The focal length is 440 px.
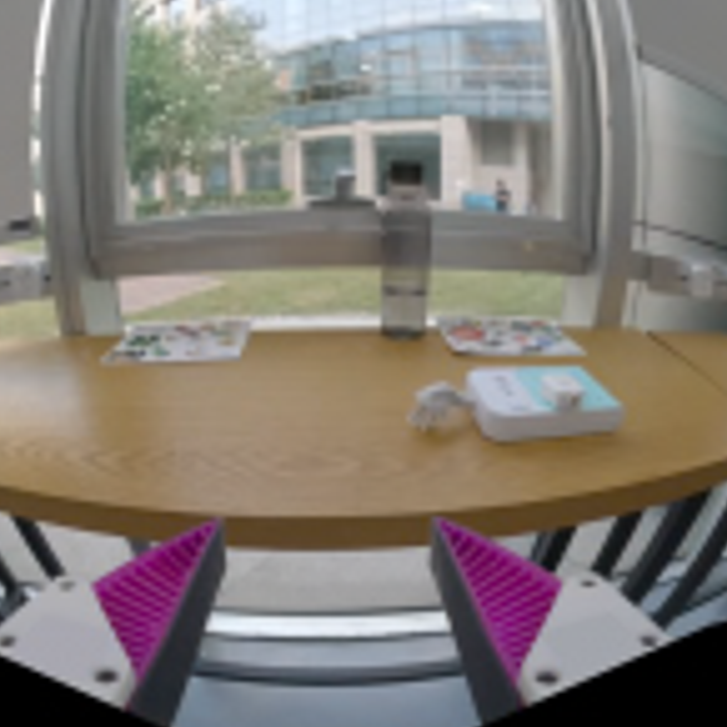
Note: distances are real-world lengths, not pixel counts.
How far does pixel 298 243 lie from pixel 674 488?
62.0cm

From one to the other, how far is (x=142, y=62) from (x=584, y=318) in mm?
937

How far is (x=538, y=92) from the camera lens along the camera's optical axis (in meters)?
0.633

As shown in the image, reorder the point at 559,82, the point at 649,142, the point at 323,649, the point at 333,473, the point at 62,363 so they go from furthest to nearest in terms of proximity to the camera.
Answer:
1. the point at 649,142
2. the point at 323,649
3. the point at 559,82
4. the point at 62,363
5. the point at 333,473

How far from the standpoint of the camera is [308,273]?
2.528 ft

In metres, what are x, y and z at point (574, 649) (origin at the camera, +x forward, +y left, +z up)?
(0.068, -0.045, -0.059)

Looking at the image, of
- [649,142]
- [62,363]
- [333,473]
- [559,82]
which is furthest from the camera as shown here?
[649,142]

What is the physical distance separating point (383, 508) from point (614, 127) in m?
0.702

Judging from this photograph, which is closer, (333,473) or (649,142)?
(333,473)

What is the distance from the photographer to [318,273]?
30.38 inches

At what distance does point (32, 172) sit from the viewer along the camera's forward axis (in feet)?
1.675

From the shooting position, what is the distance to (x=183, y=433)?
39.4 centimetres

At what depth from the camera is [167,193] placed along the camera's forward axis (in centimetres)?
68.8

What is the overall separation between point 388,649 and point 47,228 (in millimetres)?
1242

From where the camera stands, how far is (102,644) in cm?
6.4

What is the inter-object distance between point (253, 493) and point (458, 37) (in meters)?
0.767

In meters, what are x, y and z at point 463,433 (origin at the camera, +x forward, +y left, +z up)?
(0.406, -0.096, -0.066)

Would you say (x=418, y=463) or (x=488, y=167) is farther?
(x=488, y=167)

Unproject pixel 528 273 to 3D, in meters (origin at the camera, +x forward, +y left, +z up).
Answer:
(0.729, -0.296, 0.157)

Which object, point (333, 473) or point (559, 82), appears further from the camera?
point (559, 82)

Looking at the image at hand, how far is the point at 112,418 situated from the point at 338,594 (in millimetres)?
1036

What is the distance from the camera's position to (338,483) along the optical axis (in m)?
0.338

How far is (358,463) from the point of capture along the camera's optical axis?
0.364m
